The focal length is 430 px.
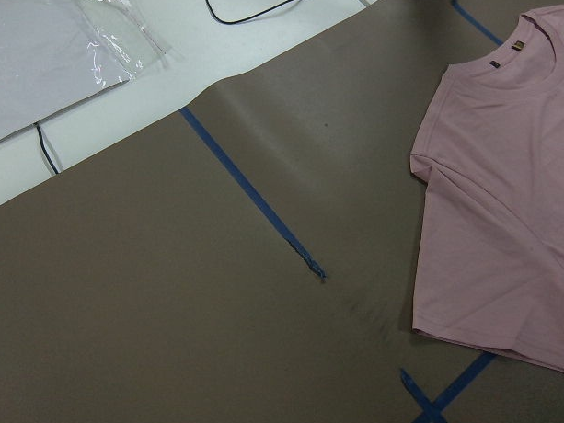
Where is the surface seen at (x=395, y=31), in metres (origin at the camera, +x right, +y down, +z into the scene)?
(0.151, -0.240, 0.569)

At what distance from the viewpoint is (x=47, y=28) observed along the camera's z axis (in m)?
0.66

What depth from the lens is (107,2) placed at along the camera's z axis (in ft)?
2.30

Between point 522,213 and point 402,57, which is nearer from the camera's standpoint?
point 522,213

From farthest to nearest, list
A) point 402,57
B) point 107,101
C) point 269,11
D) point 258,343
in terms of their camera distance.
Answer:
point 269,11 > point 107,101 > point 402,57 > point 258,343

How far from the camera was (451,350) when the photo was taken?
1.296ft

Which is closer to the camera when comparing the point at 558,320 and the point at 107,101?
the point at 558,320

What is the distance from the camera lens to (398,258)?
0.43 meters

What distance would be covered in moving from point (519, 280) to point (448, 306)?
82 millimetres

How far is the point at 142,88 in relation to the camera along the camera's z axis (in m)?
0.63

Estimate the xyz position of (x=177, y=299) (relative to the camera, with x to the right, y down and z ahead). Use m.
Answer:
(-0.098, 0.083, 0.403)

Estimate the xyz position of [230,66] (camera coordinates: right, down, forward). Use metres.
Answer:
(-0.080, -0.224, 0.662)

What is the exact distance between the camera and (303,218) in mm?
445

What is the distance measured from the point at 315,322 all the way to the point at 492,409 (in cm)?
17.2

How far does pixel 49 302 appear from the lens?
0.40m

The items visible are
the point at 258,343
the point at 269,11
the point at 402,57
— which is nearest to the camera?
the point at 258,343

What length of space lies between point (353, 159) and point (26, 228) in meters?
0.35

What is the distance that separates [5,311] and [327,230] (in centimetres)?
31.1

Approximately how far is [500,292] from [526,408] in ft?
0.34

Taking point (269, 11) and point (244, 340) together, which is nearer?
point (244, 340)

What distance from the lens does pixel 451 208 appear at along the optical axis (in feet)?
1.50

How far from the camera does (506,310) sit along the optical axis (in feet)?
1.35

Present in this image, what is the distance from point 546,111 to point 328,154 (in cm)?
28.4
